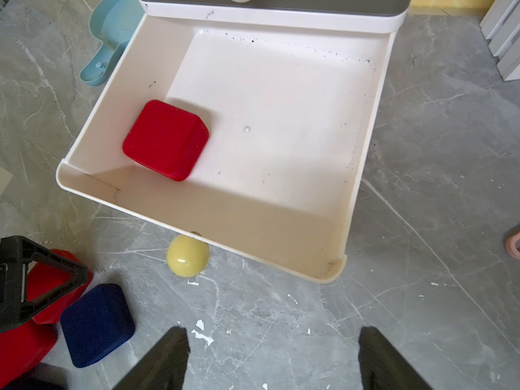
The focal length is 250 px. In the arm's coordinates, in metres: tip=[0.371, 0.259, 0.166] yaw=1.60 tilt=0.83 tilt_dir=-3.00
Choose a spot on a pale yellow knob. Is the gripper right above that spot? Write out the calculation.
Pale yellow knob: at (189, 252)
Where the gripper would land: (288, 316)
Gap right in the image ≈ -0.061 m
Gap up in the image ≈ 0.041 m
Image right, in the arm's axes = (cos(yaw), sin(yaw)) = (cos(1.60), sin(1.60)) = (-0.029, 1.000)
Image up, in the arm's axes = (-sin(yaw), cos(yaw)) = (-1.000, -0.029)
Move = gap right × image right + gap up × image up = -0.061 × (-0.029, 1.000) + 0.041 × (-1.000, -0.029) = (-0.039, -0.062) m
New position = tip + move = (0.371, 0.259) + (-0.039, -0.062) = (0.332, 0.197) m
Length of the move = √((-0.039)² + (-0.062)²) = 0.073 m
Lined up (within 0.02 m)? 0.073 ≥ 0.02, so no
